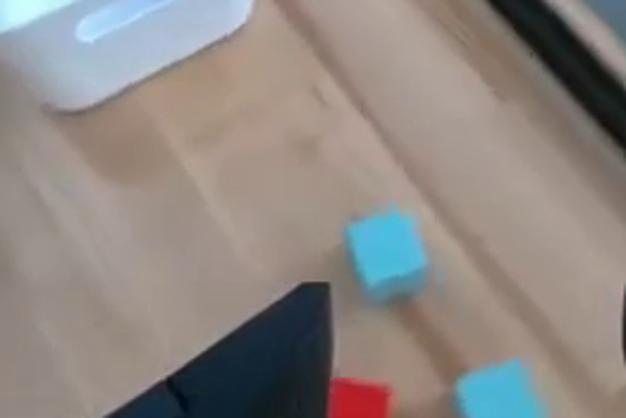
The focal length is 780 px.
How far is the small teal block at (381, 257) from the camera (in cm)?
33.6
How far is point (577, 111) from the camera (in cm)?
40.9
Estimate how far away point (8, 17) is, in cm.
41.5
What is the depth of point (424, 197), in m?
0.38
